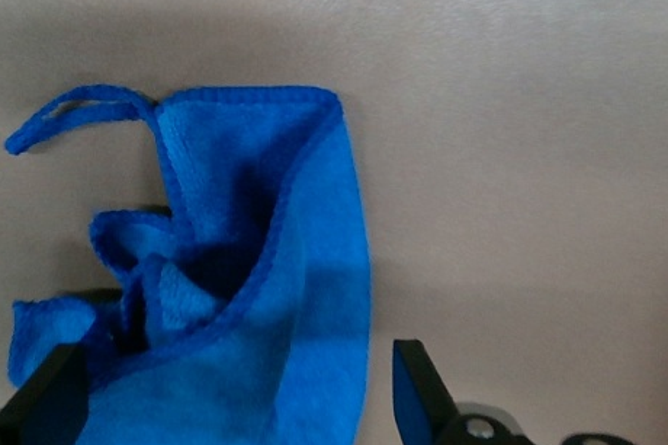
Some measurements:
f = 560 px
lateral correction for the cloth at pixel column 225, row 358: 0.003 m to the left
